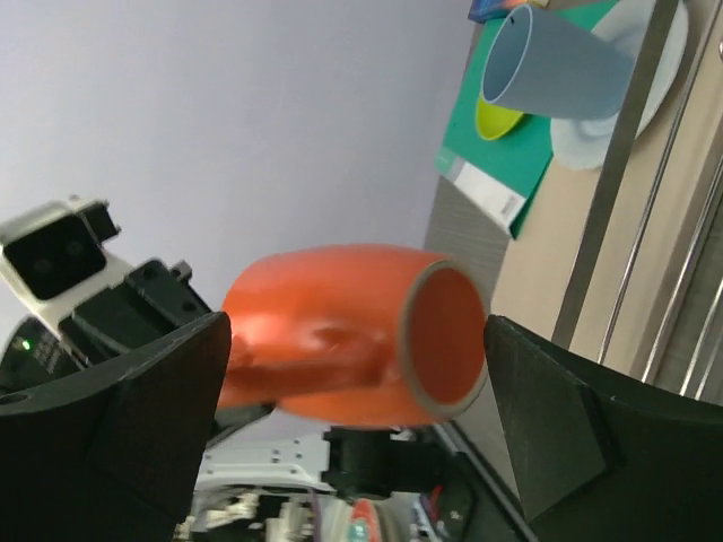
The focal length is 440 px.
Would the light blue cup at pixel (548, 68) have to move leftward in the image to sit directly above or below the orange handled mug at pixel (359, 335)? Answer in JSON.
Answer:
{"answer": "yes"}
For which would a laser rangefinder at the camera measure a shorter light flight time: the orange handled mug at pixel (359, 335) or the light blue cup at pixel (548, 68)? Answer in JSON.
Answer:
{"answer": "the orange handled mug"}
If you extend the line from the orange handled mug at pixel (359, 335) through the light blue cup at pixel (548, 68) beyond the light blue cup at pixel (548, 68), does it keep heading left or right horizontally? Answer in JSON.
Answer:
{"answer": "right"}
With focus locked on the orange handled mug at pixel (359, 335), does the light blue cup at pixel (548, 68) sit behind the focus or in front of the focus? Answer in JSON.
Answer:
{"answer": "behind the focus"}
